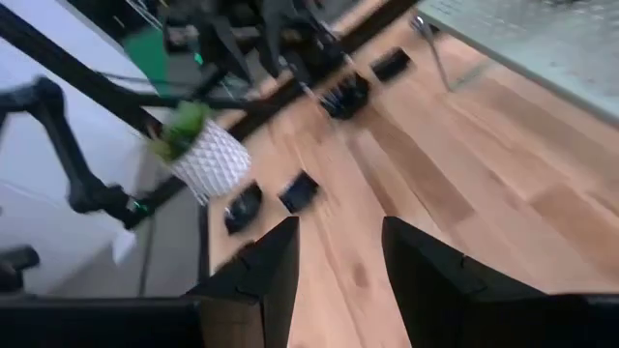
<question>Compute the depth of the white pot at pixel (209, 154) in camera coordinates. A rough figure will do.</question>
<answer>59 centimetres</answer>
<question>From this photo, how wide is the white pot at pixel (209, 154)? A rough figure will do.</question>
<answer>12 centimetres</answer>
